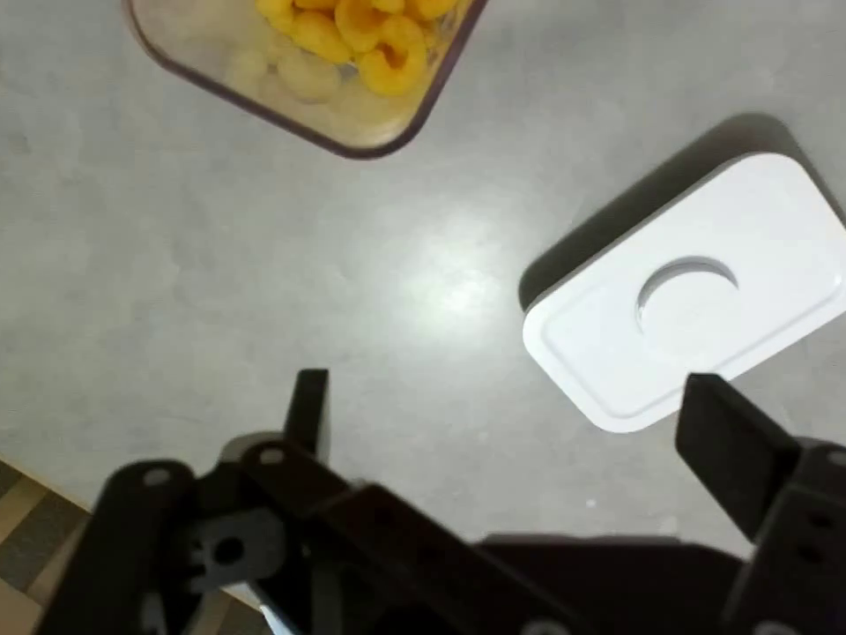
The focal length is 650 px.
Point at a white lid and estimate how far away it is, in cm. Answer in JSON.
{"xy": [738, 270], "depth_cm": 35.3}
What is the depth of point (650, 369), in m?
0.386
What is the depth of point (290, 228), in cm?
38.8
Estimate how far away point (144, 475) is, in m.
0.105
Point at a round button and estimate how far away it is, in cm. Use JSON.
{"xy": [688, 296], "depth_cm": 34.8}
